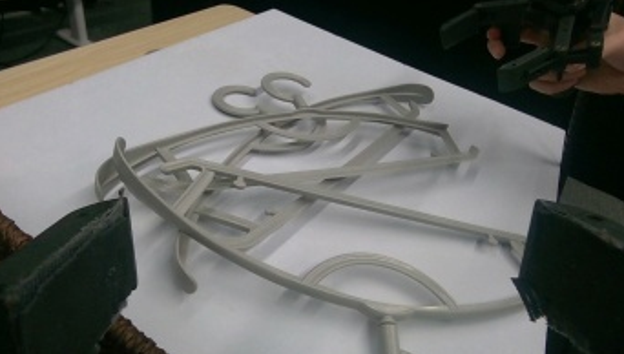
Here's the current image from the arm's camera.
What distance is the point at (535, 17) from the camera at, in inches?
approx. 14.6 in
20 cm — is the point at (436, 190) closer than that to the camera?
no
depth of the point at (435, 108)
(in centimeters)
approx. 55.1 cm
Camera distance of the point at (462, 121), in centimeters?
approx. 54.0 cm
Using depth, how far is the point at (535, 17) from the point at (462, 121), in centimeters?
approx. 18.4 cm
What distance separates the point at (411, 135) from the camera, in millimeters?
approx. 489 mm
